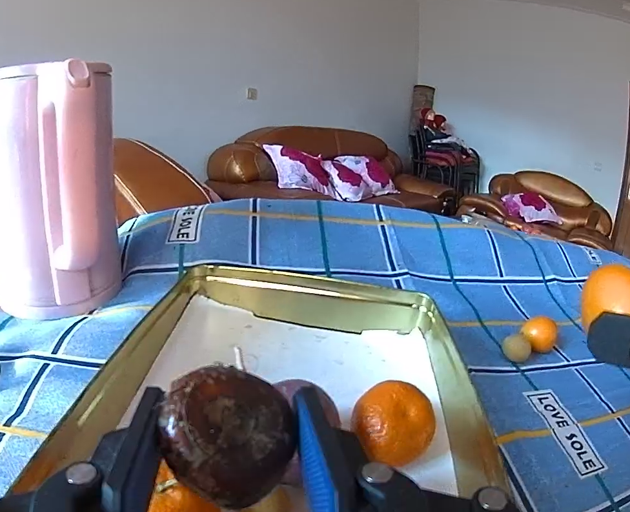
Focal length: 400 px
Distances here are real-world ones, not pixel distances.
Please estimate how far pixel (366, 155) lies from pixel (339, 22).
About 4.4 feet apart.
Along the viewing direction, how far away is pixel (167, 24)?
The camera is 7.2 feet from pixel (167, 24).
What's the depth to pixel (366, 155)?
About 11.3 feet.
